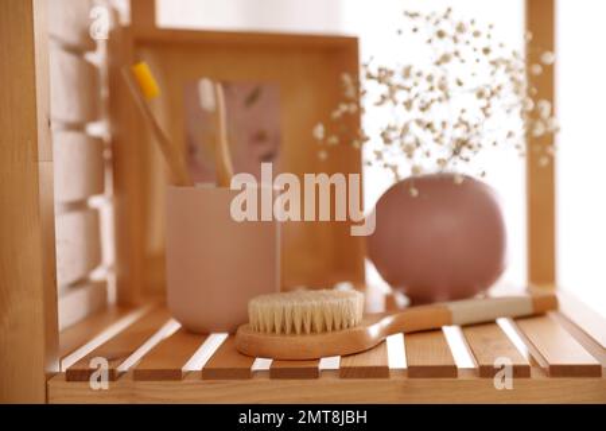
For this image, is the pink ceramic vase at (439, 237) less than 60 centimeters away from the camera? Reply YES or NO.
NO
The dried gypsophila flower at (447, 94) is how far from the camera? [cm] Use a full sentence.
The dried gypsophila flower at (447, 94) has a depth from the camera of 97.2 centimeters.
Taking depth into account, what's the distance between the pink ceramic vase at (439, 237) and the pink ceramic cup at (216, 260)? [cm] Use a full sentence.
In the real scene, the pink ceramic vase at (439, 237) and the pink ceramic cup at (216, 260) are separated by 19.1 centimeters, point to point.
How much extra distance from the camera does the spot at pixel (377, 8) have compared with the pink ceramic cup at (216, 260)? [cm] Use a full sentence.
Along the optical axis, the spot at pixel (377, 8) is offset behind the pink ceramic cup at (216, 260) by 24.2 centimeters.
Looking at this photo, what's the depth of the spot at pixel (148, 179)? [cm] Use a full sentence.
The spot at pixel (148, 179) sits 106.8 centimeters from the camera.
